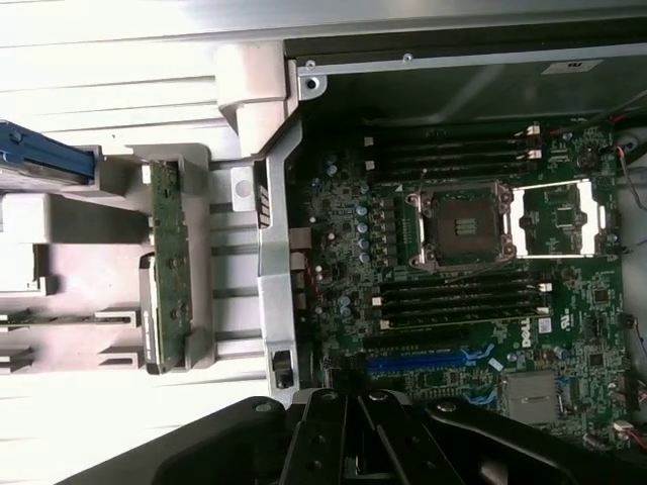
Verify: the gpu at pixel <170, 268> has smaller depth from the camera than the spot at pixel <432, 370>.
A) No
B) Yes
B
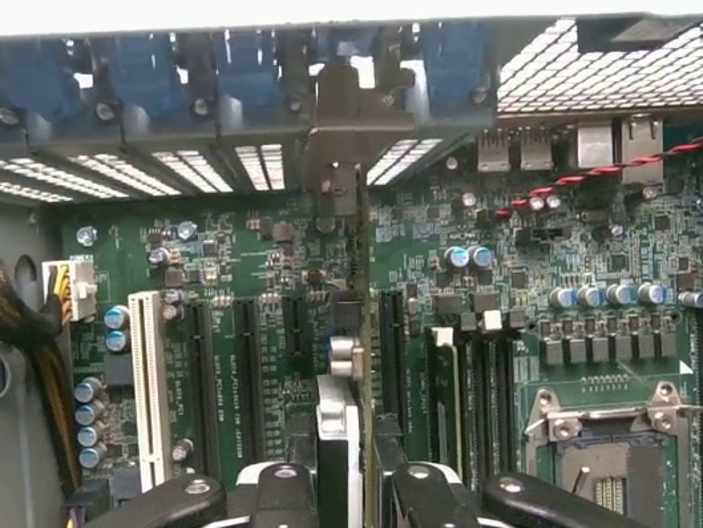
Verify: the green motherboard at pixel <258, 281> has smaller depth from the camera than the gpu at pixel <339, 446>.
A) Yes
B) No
B
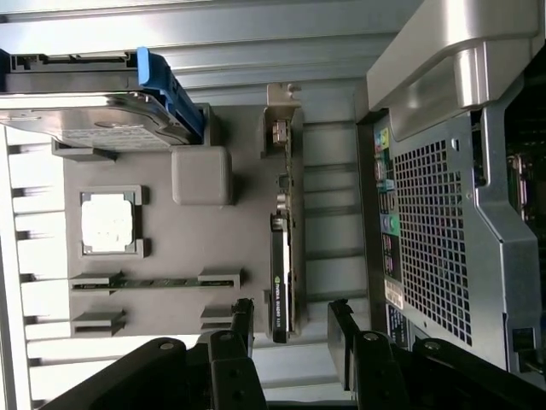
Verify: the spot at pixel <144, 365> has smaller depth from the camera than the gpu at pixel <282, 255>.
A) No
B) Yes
B
